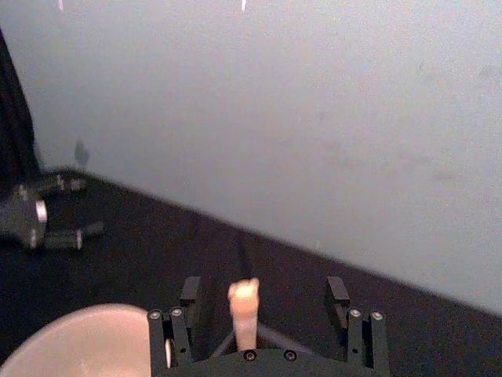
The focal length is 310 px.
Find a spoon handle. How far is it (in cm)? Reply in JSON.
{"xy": [243, 311], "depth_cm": 19.5}
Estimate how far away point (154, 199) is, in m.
0.651
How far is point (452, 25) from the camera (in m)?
0.318
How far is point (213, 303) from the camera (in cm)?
40.2
